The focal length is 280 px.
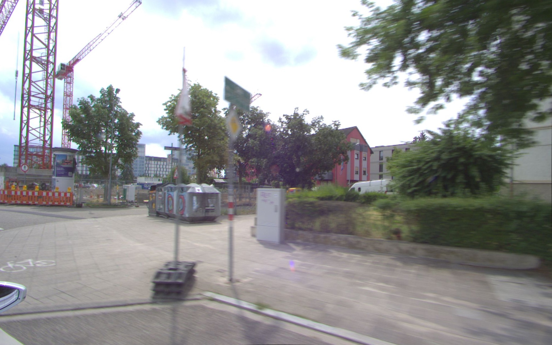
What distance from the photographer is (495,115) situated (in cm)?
595

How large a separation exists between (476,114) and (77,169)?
2583cm

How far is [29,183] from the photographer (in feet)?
83.2

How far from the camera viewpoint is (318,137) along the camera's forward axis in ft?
65.9

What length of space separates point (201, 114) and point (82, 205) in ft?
40.6

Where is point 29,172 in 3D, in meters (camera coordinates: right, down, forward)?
(-22.23, -0.43, 25.41)

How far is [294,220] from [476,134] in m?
7.09

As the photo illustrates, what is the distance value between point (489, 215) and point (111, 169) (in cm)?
2416

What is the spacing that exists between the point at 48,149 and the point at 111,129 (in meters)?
10.0

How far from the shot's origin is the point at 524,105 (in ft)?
16.4

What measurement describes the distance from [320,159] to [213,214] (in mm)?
11976

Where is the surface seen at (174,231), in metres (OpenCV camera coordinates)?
(-3.35, 1.70, 9.32)

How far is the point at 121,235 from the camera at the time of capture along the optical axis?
848 cm

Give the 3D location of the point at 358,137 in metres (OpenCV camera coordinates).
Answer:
(16.75, -7.92, 57.25)

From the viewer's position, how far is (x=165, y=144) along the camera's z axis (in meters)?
17.1

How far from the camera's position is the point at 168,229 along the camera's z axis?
9801mm

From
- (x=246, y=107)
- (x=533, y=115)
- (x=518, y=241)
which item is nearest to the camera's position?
(x=246, y=107)

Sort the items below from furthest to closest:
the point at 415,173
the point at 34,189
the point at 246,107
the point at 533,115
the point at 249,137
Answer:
1. the point at 249,137
2. the point at 34,189
3. the point at 415,173
4. the point at 533,115
5. the point at 246,107

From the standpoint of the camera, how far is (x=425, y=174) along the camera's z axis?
984cm

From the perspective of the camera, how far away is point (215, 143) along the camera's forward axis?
1618 centimetres

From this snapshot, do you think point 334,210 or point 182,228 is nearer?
point 334,210

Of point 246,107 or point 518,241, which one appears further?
point 518,241

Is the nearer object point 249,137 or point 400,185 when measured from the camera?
point 400,185
